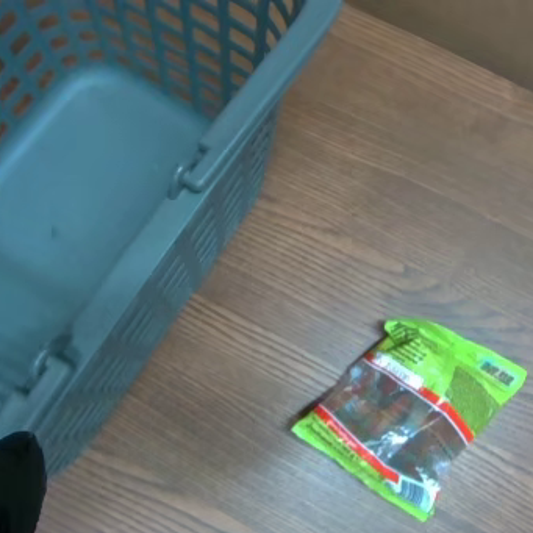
Q: Suppose I mirror this picture across its horizontal axis. Would the basket at [39, 132] then appear on the left or right?
[A] right [B] left
A: [B] left
Q: Counting pixel columns from the left edge, does the green packet at [421, 393] come after the middle column?
[A] no [B] yes
A: [B] yes
Q: Suppose the picture is shown in a mirror. Does the basket at [39, 132] then appear on the left?
[A] no [B] yes
A: [A] no
